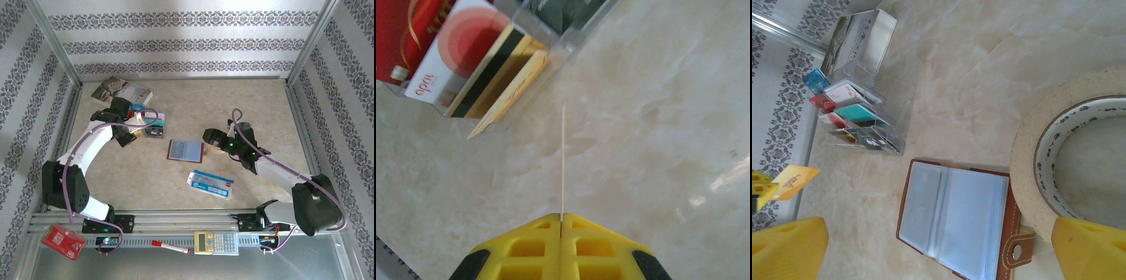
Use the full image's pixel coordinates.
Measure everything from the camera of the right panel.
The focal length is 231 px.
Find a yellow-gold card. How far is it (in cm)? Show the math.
Pixel: (794, 178)
Edge pixels: (771, 198), (805, 167)
Span in pixels = √((805 - 771)² + (198 - 167)²) = 46 px
True span ≈ 6.8 cm
Depth = focal length × true span / span in pixels = 231 × 6.8 / 46 = 34.1 cm
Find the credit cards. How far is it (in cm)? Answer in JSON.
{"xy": [860, 114], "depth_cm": 32.8}
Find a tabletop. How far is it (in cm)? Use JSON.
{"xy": [985, 70], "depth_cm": 25.3}
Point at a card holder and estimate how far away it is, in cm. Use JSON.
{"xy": [954, 224], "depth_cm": 22.5}
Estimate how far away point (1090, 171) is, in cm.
16.2
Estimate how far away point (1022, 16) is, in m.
0.234
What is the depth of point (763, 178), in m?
0.325
